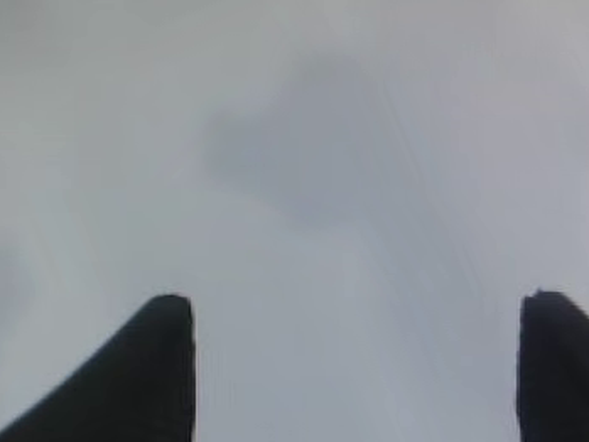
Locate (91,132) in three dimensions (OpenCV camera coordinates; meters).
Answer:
(-0.075, -0.033, 0.313)

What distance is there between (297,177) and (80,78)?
3.56 inches

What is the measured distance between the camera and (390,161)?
1.073 feet

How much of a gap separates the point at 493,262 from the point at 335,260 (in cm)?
6.3

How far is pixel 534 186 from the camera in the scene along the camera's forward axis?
33.3 centimetres

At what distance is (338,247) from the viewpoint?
1.040 feet

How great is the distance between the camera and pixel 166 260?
0.307m

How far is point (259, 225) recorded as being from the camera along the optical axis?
31.4 cm

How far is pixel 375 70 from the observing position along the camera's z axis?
0.334 metres

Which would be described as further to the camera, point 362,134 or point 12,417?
point 362,134

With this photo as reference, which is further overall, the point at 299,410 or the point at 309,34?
the point at 309,34

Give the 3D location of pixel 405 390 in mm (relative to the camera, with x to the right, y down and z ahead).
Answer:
(41, 61, 309)

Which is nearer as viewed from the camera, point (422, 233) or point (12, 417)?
point (12, 417)

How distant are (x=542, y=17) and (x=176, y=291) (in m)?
0.193

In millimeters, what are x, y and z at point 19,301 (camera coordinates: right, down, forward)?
(-94, 27, 298)

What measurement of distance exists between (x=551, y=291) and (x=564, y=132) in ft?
0.220

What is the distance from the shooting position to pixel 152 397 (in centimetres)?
10.0

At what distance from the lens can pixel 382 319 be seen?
0.314 meters

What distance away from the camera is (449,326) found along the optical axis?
0.316 meters

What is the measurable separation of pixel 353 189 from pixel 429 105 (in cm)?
4.9

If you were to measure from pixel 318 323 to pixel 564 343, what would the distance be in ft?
0.695
